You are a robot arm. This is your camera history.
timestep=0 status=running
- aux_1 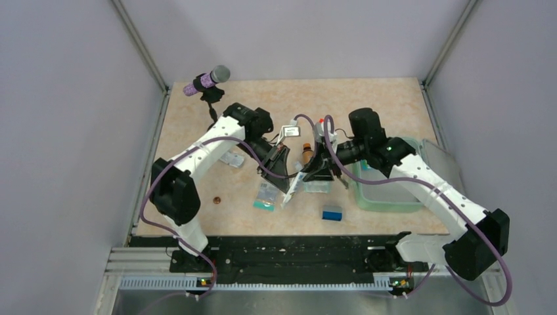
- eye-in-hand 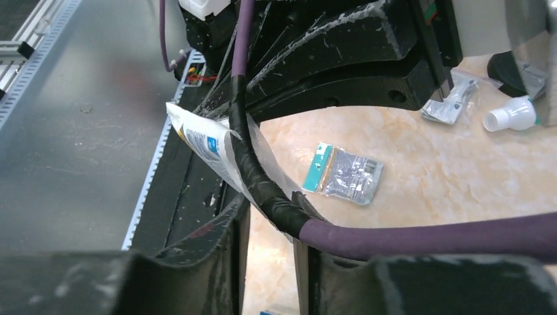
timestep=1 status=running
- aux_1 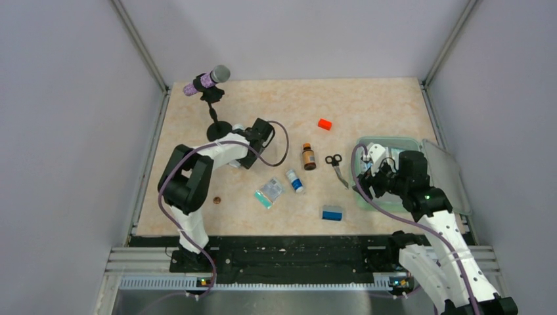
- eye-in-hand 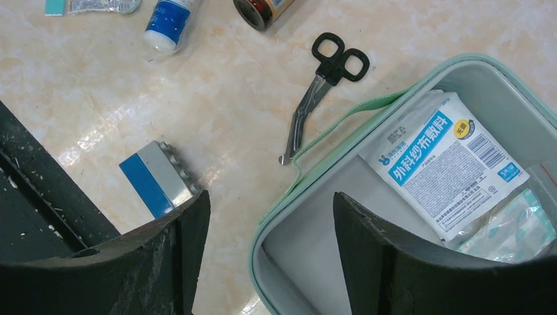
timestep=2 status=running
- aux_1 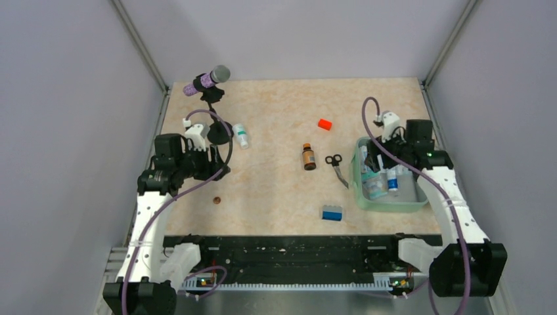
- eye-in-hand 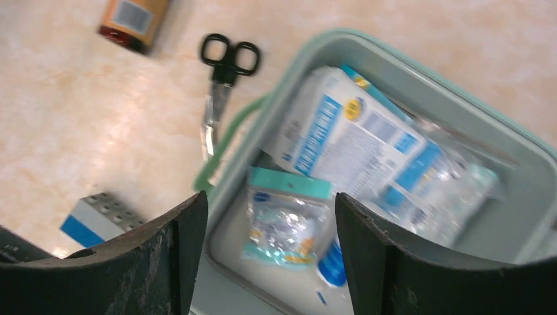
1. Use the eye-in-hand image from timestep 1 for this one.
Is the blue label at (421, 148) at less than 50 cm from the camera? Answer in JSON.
{"value": true}
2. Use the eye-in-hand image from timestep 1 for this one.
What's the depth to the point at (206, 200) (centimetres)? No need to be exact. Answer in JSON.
{"value_cm": 14}
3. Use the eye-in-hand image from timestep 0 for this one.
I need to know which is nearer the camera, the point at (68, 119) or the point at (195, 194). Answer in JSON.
{"value": "point at (195, 194)"}
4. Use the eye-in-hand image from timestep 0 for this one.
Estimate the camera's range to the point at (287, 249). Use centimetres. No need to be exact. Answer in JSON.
{"value_cm": 38}
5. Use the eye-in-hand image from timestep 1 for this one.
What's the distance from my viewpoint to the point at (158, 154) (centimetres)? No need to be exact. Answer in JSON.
{"value_cm": 25}
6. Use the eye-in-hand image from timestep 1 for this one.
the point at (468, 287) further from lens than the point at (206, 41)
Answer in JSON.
{"value": false}
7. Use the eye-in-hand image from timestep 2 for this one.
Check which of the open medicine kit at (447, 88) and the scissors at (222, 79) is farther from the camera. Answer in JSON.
{"value": "scissors"}
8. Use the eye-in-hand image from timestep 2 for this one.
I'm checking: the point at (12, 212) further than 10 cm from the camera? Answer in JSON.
{"value": true}
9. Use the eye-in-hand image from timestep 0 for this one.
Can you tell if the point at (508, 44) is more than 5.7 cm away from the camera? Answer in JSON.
{"value": true}
